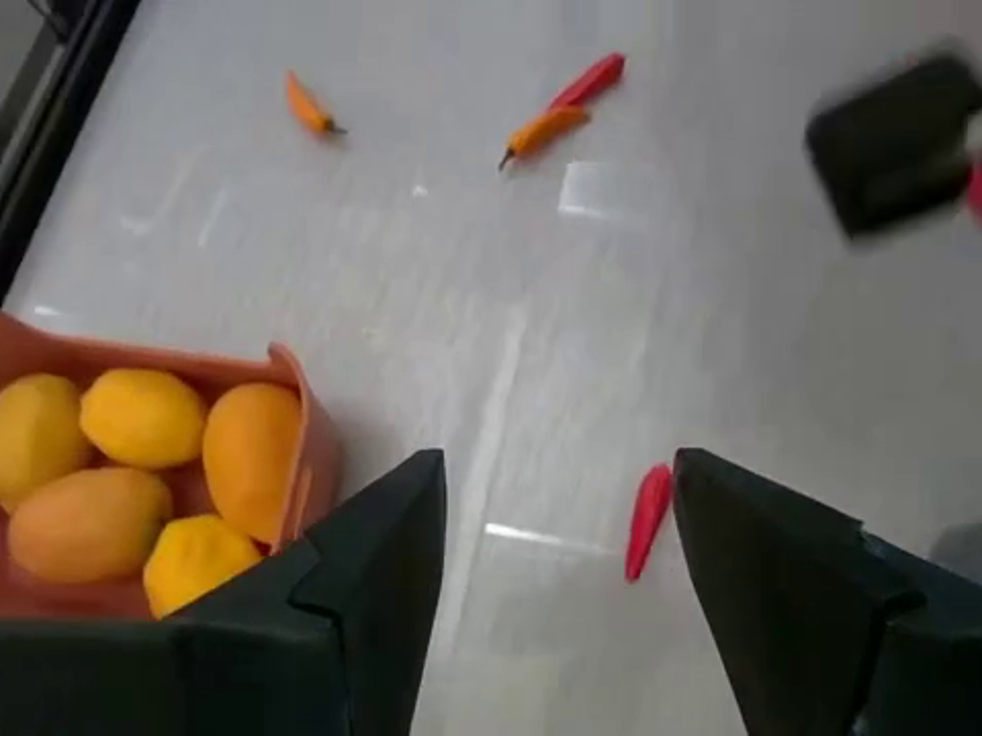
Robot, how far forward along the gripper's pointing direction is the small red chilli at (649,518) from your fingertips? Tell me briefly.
17.0 cm from the fingertips.
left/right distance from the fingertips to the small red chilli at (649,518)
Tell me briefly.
It's 5.9 cm right.
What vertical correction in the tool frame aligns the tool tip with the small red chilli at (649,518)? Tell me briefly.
Approximately 11.2 cm down.
